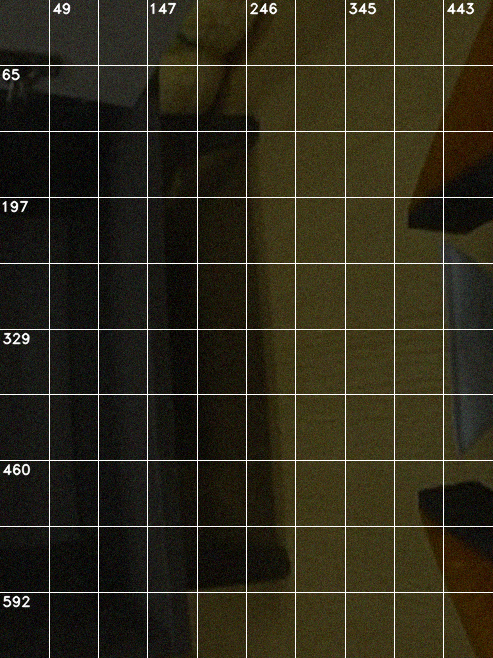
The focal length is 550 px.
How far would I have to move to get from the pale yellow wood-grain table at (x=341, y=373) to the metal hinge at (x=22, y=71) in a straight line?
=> Approximately 33.7 centimetres
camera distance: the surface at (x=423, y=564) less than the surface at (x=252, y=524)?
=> Yes
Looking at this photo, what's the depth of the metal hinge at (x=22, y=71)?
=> Approximately 33.0 centimetres
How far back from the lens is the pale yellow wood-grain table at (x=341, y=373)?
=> Approximately 37.1 centimetres
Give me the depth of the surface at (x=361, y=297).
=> Approximately 35.5 centimetres
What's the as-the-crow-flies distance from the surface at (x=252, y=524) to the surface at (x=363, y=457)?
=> Approximately 17.3 centimetres
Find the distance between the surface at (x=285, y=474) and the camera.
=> Approximately 42.8 centimetres
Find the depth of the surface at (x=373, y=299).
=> Approximately 34.5 centimetres
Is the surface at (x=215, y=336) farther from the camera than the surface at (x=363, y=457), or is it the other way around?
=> The surface at (x=215, y=336)
